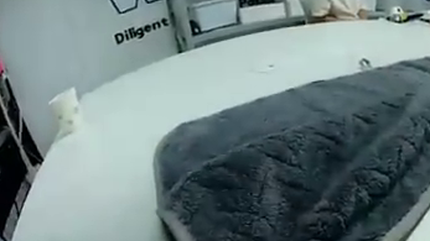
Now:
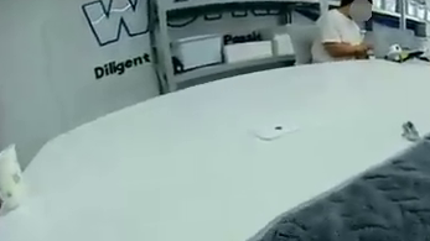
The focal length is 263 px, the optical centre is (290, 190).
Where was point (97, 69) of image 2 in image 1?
[117, 35]
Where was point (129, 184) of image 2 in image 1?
[171, 100]
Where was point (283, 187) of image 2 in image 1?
[268, 91]
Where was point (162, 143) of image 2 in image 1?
[192, 79]
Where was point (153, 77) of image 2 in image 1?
[171, 39]
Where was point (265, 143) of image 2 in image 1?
[263, 74]
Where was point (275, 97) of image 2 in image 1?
[277, 48]
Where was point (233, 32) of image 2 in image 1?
out of view
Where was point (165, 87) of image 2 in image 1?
[184, 47]
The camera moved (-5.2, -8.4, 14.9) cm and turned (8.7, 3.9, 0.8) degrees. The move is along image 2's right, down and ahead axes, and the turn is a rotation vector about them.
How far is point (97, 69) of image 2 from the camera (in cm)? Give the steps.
Same point in image 1: (117, 35)
Lens distortion: too large to triangulate
Depth ≈ 165.1 cm
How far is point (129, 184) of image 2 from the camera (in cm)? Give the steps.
Same point in image 1: (171, 100)
Lens distortion: too large to triangulate
Depth ≈ 25.7 cm
